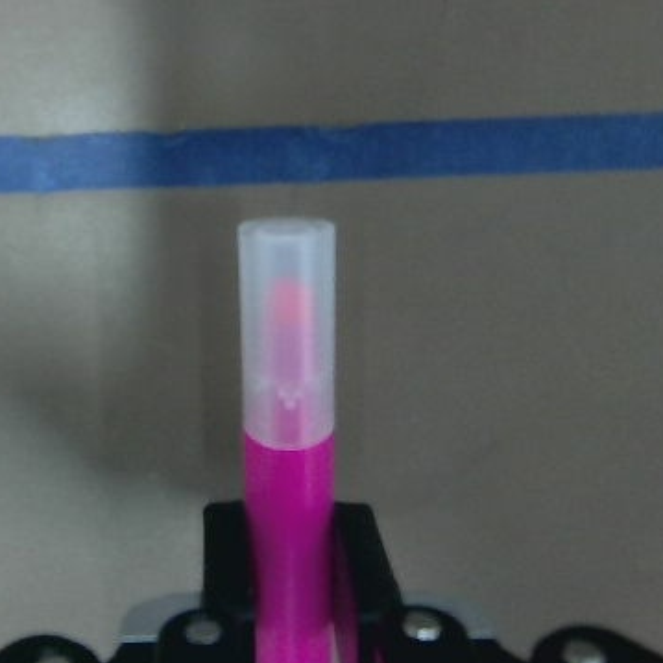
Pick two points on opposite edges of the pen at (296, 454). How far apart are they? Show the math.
Physical size ≈ 1.5 cm
Endpoints: (246, 454), (333, 454)
Size in pixels = 333 − 246 = 87 px
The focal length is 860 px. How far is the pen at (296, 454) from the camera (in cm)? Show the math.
Distance from the camera = focal length × physical size / size in pixels = 860 × 1.5 / 87 = 14.8 cm
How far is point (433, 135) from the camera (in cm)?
15.1
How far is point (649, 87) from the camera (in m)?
0.150
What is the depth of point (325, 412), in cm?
14.7
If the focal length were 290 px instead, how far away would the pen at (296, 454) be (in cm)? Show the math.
Distance from the camera = focal length × physical size / size in pixels = 290 × 1.5 / 87 = 5.0 cm
